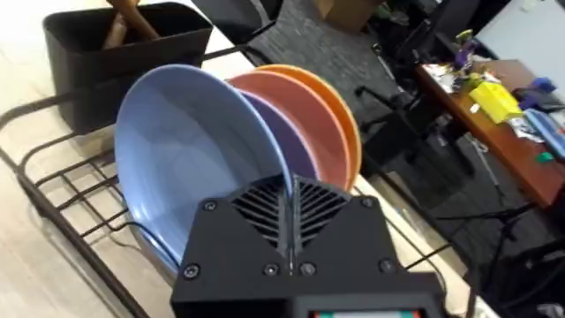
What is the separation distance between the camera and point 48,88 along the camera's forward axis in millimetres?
363

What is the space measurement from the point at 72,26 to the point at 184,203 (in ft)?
0.621

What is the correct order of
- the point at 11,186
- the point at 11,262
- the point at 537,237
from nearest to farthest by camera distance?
the point at 11,262 → the point at 11,186 → the point at 537,237

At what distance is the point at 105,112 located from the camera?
0.310 m

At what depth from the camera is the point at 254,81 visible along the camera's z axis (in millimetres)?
312

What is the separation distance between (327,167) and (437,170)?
2.387 m

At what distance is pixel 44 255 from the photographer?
273mm

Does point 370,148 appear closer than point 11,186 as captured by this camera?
No

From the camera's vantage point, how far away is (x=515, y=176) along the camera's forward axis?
115.2 cm

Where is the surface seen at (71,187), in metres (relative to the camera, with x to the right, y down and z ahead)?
(-0.201, 0.031, 0.301)

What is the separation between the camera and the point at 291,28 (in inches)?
103.49

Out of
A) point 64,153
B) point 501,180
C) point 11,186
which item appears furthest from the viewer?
point 501,180

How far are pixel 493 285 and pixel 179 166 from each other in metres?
2.251

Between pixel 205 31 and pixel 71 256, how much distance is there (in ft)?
0.816

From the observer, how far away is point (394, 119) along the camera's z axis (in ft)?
4.899

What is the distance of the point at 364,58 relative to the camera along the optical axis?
2973 mm

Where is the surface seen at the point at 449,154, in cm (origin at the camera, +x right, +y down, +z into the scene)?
(135.7, 0.1, 268.3)

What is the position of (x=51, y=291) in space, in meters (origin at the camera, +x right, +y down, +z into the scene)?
(-0.190, 0.111, 0.261)

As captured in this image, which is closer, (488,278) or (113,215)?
(113,215)

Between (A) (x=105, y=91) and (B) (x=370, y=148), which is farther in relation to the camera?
(B) (x=370, y=148)

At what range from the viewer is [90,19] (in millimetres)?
290

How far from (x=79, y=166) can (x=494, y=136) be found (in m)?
1.352

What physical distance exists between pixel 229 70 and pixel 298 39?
2207 mm
